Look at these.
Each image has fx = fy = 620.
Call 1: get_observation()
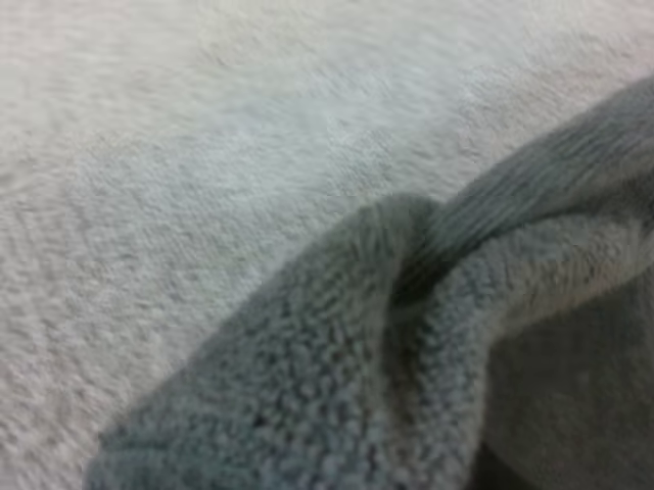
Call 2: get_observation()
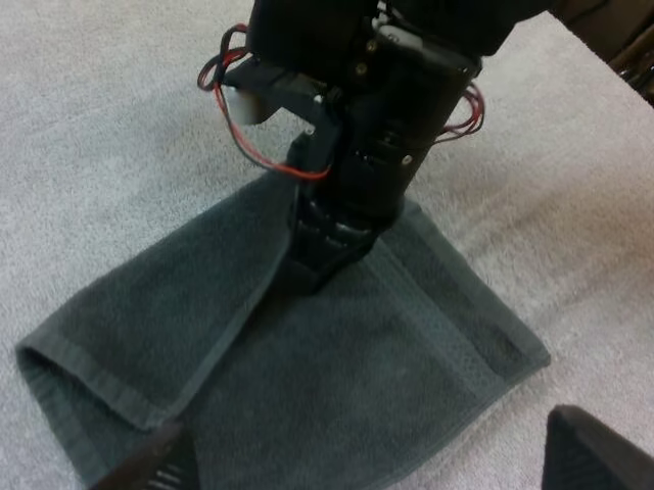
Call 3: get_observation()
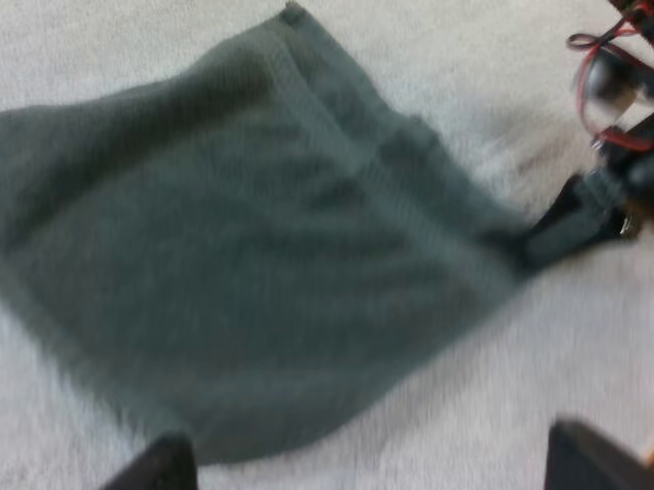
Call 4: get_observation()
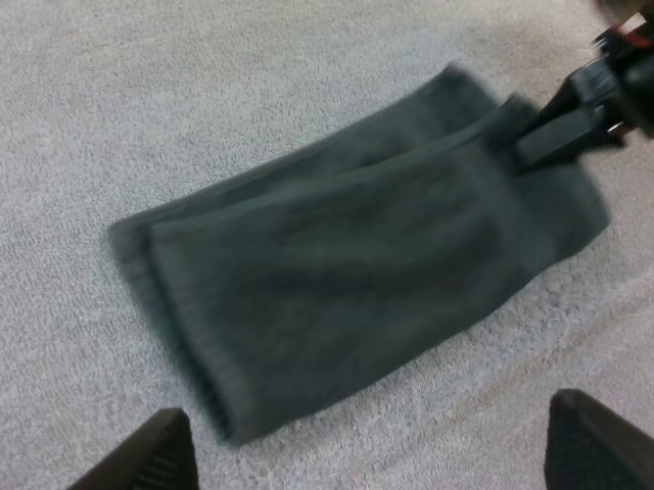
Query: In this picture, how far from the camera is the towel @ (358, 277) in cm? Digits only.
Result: 37.2
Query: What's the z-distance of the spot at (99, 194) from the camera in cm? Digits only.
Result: 35.0
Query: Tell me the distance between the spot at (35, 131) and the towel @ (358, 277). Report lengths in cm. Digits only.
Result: 20.1
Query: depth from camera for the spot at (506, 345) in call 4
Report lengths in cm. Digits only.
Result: 39.7
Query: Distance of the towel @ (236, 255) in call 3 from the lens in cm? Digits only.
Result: 36.0
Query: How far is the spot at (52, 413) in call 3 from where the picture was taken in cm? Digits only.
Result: 30.0
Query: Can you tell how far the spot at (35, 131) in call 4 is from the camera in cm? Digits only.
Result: 35.3
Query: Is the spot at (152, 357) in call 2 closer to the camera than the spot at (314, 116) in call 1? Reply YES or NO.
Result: NO
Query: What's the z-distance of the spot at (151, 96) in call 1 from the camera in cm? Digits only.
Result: 18.9
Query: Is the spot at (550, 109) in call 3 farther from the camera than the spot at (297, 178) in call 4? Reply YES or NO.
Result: YES
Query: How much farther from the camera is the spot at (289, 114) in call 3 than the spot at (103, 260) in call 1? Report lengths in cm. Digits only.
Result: 23.7
